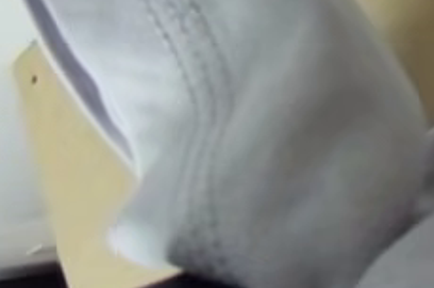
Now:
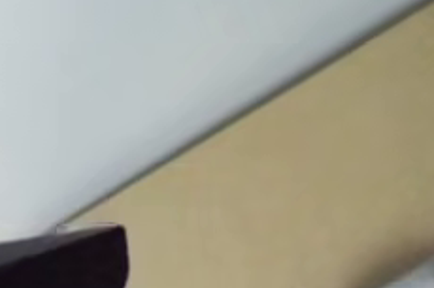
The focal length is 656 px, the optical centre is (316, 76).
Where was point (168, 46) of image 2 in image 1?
out of view
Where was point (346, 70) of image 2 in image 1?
out of view
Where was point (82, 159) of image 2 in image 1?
out of view
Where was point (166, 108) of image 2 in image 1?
out of view
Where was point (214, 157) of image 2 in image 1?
out of view
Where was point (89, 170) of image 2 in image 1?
out of view
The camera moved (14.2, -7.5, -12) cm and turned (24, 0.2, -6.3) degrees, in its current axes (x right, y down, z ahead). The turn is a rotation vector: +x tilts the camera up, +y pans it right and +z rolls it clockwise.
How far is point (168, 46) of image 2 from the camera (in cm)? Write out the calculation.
Match in image 1: out of view, so can't triangulate
Depth by eye ≈ 44.1 cm
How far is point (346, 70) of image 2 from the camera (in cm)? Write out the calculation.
Match in image 1: out of view, so can't triangulate
Depth by eye ≈ 47.7 cm
